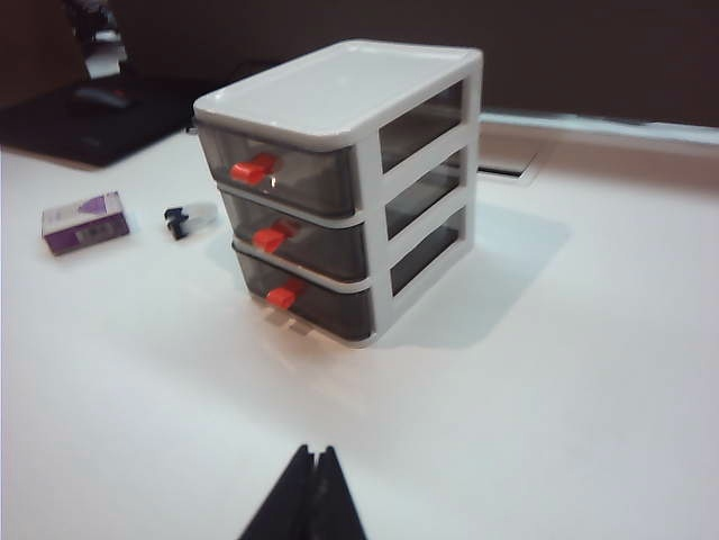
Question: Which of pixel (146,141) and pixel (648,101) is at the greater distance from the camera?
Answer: Pixel (146,141)

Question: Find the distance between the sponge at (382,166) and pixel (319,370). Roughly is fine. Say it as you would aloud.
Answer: Not in this picture

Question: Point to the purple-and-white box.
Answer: (87,221)

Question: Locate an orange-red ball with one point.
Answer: Orange-red ball not found

